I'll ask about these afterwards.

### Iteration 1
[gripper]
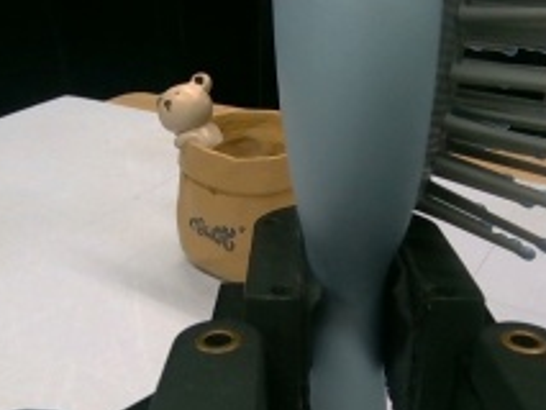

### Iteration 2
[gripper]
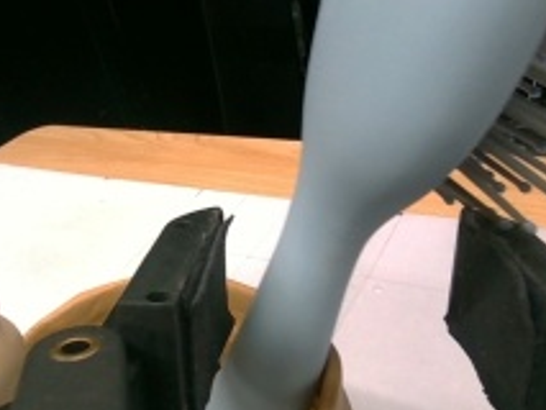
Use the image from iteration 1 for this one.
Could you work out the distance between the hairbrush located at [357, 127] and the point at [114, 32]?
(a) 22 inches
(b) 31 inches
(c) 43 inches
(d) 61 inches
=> d
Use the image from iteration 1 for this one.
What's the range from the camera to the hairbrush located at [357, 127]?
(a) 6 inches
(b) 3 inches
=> b
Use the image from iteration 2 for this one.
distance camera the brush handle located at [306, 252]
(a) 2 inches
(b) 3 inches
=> b
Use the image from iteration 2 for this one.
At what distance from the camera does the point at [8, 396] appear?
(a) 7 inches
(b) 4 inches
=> b
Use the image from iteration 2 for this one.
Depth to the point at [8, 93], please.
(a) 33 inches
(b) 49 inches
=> b
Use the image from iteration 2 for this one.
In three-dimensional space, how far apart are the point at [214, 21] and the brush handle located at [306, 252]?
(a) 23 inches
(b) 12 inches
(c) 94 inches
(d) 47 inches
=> d
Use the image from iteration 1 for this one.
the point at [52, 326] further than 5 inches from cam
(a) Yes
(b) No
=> a
